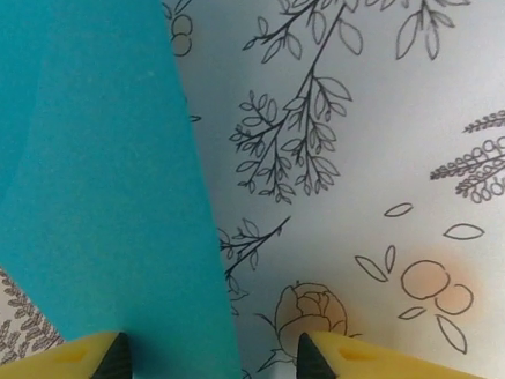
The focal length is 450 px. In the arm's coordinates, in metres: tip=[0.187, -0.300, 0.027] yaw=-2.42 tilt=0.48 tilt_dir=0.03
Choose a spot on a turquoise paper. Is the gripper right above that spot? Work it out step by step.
Turquoise paper: pixel (12, 25)
Where the gripper would land: (230, 329)
Offset right in the image ~ -0.054 m
Offset up in the image ~ 0.072 m
Image right, in the arm's axes = (cos(yaw), sin(yaw)) = (cos(-2.42), sin(-2.42)) = (-0.751, -0.661)
Image up, in the arm's axes = (-sin(yaw), cos(yaw)) = (0.661, -0.751)
Move = offset right * image right + offset up * image up = -0.054 * (-0.751, -0.661) + 0.072 * (0.661, -0.751) = (0.088, -0.018) m
Goal = tip + move = (0.187, -0.300) + (0.088, -0.018) = (0.275, -0.318) m
Distance to move = sqrt(0.088**2 + (-0.018)**2) = 0.090 m
Lined up (within 0.02 m)? 0.090 >= 0.02, so no
